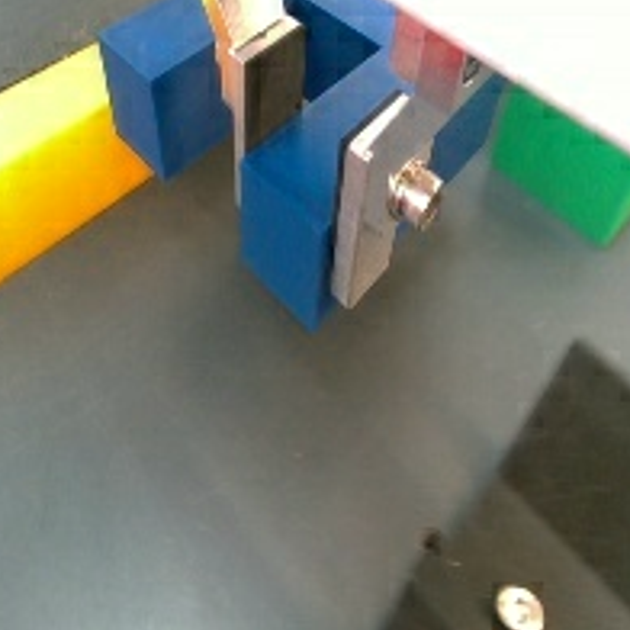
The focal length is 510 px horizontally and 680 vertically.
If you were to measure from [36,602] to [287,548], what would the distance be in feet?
0.25

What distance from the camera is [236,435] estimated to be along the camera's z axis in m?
0.17

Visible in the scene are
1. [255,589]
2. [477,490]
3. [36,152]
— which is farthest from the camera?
[36,152]

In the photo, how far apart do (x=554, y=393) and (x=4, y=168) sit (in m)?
0.20

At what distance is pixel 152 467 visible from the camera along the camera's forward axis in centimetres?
16.4

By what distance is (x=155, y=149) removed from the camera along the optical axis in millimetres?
178

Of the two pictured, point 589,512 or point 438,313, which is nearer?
point 589,512

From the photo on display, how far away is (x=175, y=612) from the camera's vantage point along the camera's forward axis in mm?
143

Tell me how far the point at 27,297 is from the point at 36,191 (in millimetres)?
33

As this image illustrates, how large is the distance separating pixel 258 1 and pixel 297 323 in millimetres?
91

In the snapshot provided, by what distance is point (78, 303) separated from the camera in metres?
0.20

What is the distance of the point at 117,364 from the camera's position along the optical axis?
7.22 inches

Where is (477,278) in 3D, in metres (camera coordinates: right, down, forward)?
(0.067, -0.011, 0.216)

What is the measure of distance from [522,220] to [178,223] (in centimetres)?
15.5

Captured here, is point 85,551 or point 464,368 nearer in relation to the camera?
point 85,551

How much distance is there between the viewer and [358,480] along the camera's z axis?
167mm

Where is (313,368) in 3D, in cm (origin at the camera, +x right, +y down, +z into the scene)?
(-0.1, 1.5, 18.8)

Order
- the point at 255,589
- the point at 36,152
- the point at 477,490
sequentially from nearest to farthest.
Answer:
the point at 255,589 < the point at 477,490 < the point at 36,152

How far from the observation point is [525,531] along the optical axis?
155 millimetres

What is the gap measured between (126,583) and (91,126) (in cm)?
13.7

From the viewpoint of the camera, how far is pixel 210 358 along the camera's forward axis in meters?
0.19

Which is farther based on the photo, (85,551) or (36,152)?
(36,152)

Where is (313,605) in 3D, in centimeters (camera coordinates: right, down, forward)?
(-0.1, 6.4, 14.7)
